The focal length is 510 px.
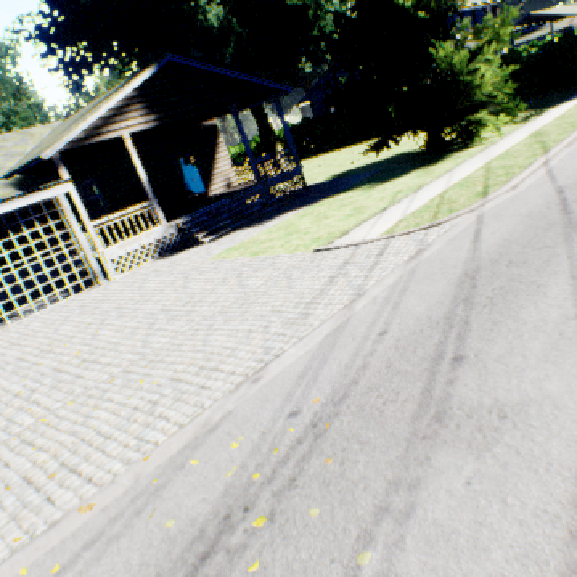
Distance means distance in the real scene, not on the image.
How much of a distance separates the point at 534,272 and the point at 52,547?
6457mm

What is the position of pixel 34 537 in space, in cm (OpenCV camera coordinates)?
(-247, 245, 549)

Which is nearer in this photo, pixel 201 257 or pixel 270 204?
pixel 201 257

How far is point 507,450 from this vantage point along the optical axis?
13.3 feet

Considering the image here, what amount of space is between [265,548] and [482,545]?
167cm

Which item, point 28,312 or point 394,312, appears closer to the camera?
point 394,312

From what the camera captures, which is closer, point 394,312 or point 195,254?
point 394,312

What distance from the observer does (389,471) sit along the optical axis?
437 cm

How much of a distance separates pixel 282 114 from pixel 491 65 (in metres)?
9.37

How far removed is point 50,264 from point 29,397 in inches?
530

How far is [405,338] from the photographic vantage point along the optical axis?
21.3 feet

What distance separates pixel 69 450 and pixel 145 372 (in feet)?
6.54

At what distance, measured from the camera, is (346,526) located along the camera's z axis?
400 cm

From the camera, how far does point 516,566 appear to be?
314cm

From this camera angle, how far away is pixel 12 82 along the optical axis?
7116cm

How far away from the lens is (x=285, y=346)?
7624 millimetres

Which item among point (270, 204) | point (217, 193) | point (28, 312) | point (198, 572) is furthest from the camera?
point (217, 193)

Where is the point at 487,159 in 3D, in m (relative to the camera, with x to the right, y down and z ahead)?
(6.24, -4.02, 15.30)

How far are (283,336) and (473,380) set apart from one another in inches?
136

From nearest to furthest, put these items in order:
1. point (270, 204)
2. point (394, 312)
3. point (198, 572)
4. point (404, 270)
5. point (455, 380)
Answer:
point (198, 572) < point (455, 380) < point (394, 312) < point (404, 270) < point (270, 204)

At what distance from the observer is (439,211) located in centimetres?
1148

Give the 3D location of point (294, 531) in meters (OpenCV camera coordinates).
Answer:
(0.07, 1.91, 4.17)

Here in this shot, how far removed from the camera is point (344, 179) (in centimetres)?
2312
